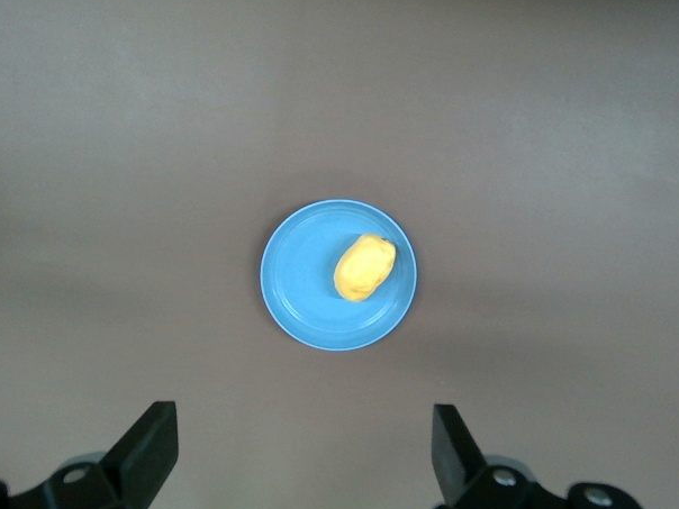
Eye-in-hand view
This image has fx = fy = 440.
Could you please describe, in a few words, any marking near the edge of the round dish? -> A thin raised ring
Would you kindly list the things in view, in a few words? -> Plate, potato-like object, two gripper fingers
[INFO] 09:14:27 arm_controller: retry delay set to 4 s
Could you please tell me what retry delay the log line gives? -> The retry delay is 4 s.
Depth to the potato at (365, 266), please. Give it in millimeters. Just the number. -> 530
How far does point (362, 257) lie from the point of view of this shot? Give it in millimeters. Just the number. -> 530
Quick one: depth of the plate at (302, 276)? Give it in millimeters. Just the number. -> 571
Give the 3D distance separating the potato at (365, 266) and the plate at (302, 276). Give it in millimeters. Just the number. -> 91
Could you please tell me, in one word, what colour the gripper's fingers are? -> Black
